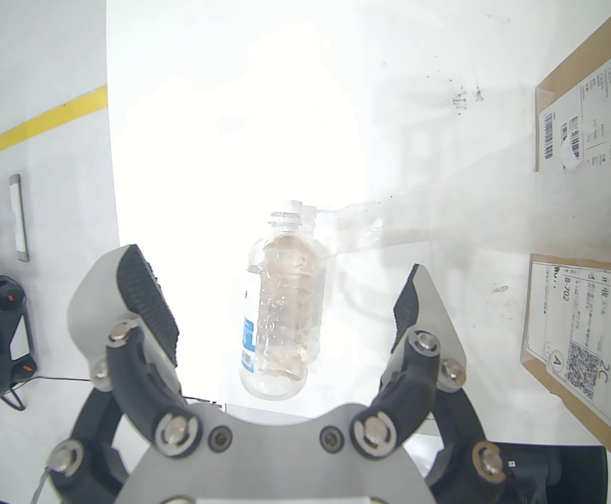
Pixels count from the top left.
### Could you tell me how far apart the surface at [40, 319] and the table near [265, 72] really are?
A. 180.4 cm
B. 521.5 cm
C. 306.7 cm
A.

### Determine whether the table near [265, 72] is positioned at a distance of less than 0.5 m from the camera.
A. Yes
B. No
A.

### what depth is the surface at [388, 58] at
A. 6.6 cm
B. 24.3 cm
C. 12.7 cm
B.

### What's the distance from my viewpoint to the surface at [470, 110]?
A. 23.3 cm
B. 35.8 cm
A.

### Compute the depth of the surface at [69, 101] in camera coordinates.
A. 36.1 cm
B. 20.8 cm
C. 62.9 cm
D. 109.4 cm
D.

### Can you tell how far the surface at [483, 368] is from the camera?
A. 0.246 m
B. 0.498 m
A.

